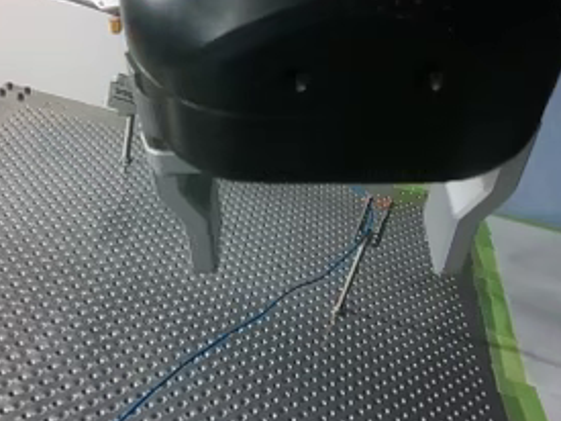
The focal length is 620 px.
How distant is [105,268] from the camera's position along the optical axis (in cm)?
73.2

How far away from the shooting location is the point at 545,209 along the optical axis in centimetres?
125.0

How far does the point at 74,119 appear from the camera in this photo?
1025 mm

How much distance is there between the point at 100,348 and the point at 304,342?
0.743 feet

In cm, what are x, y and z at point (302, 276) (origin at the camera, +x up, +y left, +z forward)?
(-8.8, -3.0, 81.4)

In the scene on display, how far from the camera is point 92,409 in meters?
0.562

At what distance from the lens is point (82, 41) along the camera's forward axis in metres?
1.500

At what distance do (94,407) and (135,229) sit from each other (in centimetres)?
29.4

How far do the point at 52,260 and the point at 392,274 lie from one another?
45.0cm

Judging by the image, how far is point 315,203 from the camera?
987 mm

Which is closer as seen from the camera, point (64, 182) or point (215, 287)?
point (215, 287)

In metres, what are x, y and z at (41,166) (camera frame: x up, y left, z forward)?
(0.062, 0.339, 0.885)

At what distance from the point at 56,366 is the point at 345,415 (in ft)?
0.958

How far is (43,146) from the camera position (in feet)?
3.059

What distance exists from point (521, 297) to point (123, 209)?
1.915 feet

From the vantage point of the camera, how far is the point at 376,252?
2.971ft

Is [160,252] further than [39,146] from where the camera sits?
No

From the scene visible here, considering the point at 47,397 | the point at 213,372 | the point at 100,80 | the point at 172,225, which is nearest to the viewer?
the point at 47,397

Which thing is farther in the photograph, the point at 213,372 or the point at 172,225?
the point at 172,225

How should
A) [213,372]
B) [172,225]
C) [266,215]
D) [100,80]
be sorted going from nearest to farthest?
1. [213,372]
2. [172,225]
3. [266,215]
4. [100,80]

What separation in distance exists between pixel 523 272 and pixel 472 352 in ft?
0.840

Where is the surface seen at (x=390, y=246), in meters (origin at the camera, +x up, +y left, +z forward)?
(-0.054, -0.166, 0.930)

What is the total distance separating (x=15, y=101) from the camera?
1.032m
